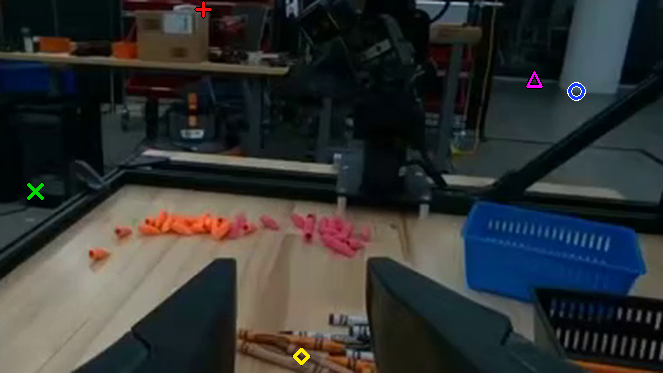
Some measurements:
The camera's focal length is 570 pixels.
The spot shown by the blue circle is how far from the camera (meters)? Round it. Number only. 5.3
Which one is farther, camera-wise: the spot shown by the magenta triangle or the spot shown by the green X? spot shown by the magenta triangle
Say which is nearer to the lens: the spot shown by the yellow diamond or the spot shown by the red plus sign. spot shown by the yellow diamond
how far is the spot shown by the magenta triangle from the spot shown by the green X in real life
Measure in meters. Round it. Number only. 4.3
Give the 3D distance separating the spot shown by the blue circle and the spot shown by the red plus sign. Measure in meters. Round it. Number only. 3.8
